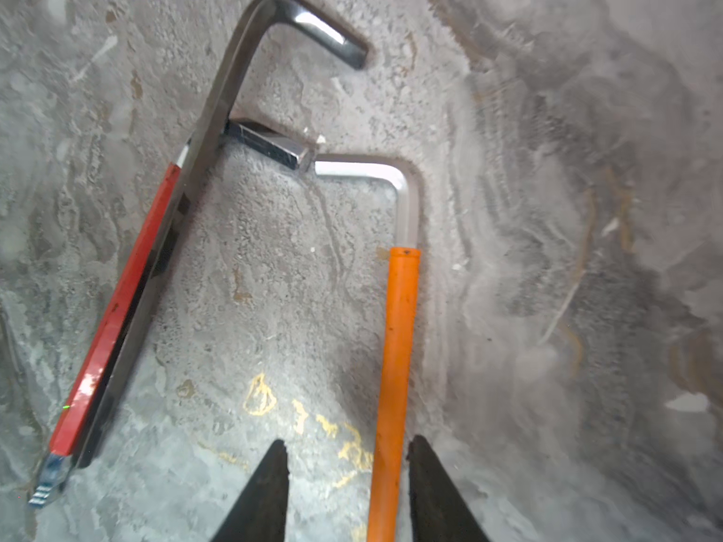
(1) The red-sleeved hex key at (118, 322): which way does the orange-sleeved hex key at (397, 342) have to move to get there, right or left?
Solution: left
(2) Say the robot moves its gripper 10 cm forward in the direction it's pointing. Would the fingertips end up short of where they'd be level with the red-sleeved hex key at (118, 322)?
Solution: No
